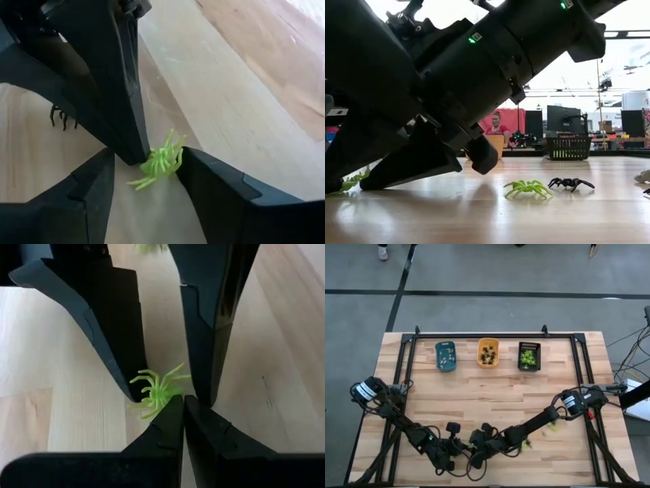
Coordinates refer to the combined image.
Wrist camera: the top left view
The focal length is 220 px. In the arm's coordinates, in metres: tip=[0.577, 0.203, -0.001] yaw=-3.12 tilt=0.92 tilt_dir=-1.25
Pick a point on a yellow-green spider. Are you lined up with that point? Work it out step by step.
Yellow-green spider: at (160, 162)
Where the gripper would land if lowered straight down: (154, 158)
Error right in the image ≈ 0.004 m
Error up in the image ≈ -0.005 m
Image right, in the arm's axes = (cos(yaw), sin(yaw)) = (cos(-3.12), sin(-3.12)) = (-1.000, -0.022)
Image up, in the arm's axes = (-sin(yaw), cos(yaw)) = (0.022, -1.000)
Move = error right × image right + error up × image up = 0.004 × (-1.000, -0.022) + (-0.005) × (0.022, -1.000) = (-0.004, 0.005) m
New position = tip + move = (0.577, 0.203) + (-0.004, 0.005) = (0.573, 0.208) m
Length of the move = √((-0.004)² + 0.005²) = 0.006 m
Lined up (within 0.02 m)? 0.006 < 0.02, so yes
